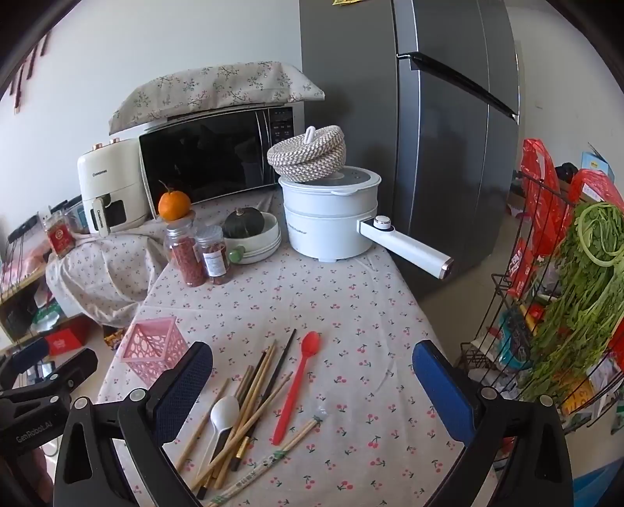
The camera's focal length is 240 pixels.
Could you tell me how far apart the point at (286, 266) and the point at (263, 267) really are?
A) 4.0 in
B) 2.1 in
B

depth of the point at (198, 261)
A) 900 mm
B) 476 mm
B

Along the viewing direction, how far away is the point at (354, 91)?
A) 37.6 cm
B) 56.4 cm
B

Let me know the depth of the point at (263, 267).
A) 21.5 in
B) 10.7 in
A

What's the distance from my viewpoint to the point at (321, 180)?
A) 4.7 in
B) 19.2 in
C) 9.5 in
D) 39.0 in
B

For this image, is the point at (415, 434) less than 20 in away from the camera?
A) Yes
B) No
A

